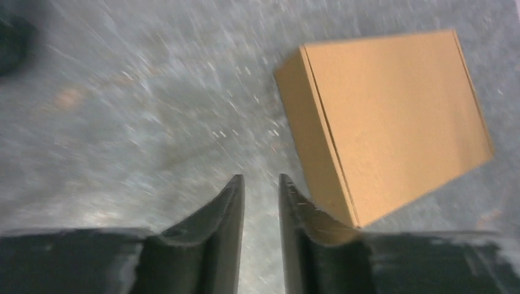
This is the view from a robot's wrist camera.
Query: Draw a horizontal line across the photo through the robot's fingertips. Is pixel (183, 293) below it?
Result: Yes
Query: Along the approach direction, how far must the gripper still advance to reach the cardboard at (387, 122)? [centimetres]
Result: 11.5 cm
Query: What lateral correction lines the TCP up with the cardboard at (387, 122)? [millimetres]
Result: Right by 132 mm
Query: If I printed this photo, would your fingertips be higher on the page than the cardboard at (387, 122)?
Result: No
